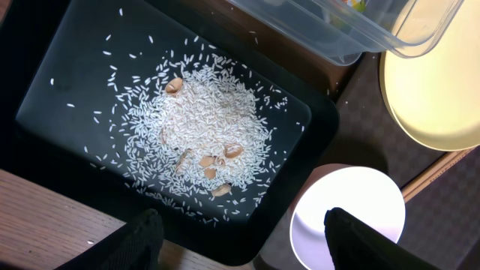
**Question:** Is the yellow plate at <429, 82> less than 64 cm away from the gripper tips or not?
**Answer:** Yes

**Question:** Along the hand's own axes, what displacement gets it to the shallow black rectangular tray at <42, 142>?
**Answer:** Left by 18.9 cm, down by 3.5 cm, forward by 13.1 cm

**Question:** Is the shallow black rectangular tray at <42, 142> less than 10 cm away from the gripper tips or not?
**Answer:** No

